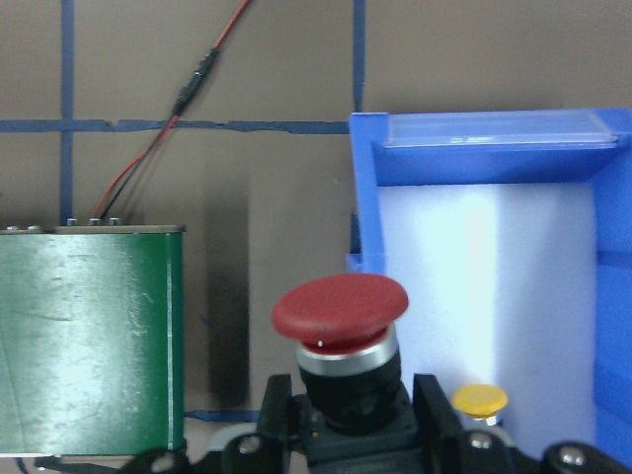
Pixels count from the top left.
Operator: Pixel x=411, y=177 to the red button @ x=342, y=305, how far? (in m)
Robot: 0.222 m.
Operator: depth from camera for the red button @ x=342, y=305
(in m)
Robot: 0.135 m.
Operator: What's the straight distance from pixel x=183, y=394 over to pixel x=480, y=405? (in m)
Robot: 0.212 m.
